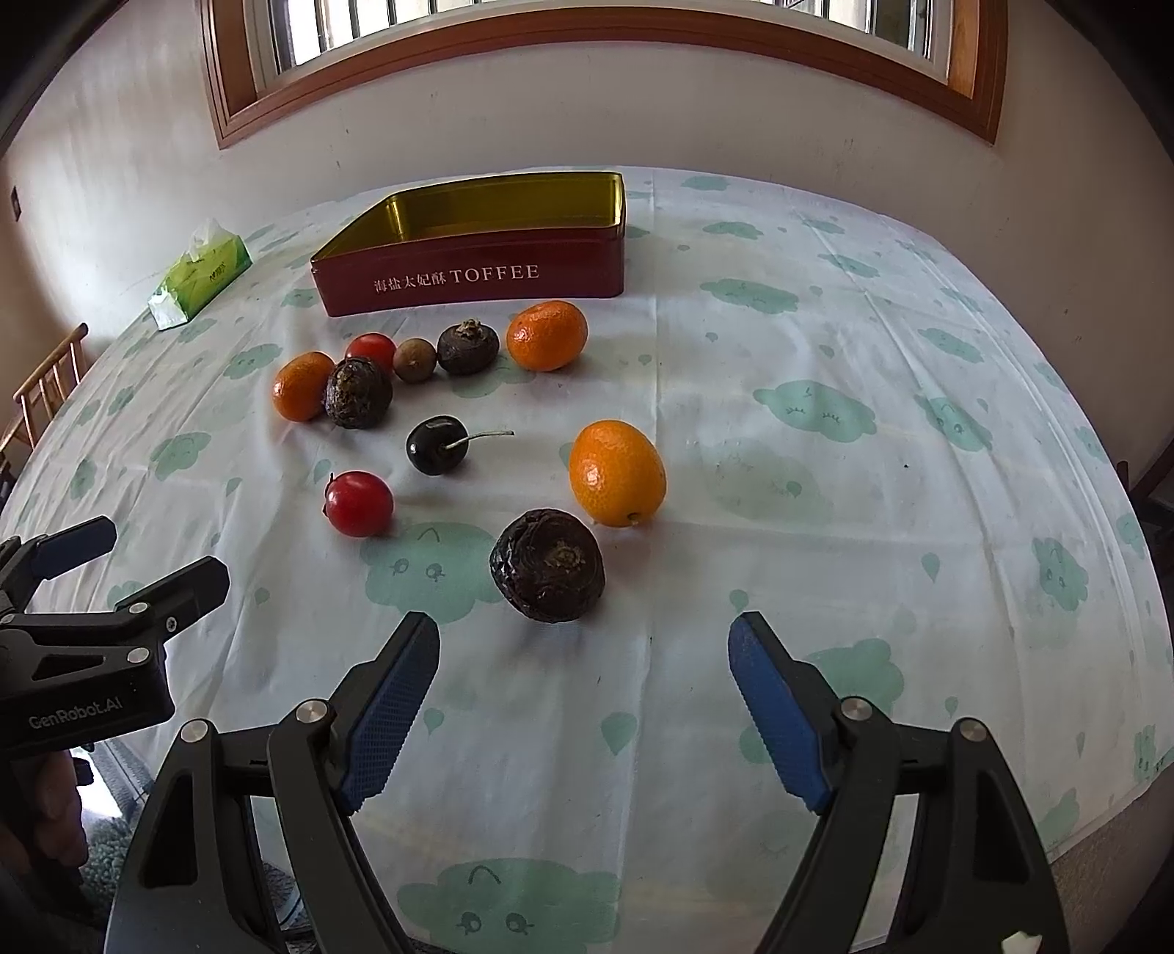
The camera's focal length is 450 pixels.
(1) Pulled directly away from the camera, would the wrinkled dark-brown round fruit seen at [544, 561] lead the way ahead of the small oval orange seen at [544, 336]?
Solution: no
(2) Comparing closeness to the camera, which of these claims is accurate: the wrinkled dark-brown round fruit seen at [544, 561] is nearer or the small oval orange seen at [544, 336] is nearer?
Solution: the wrinkled dark-brown round fruit is nearer
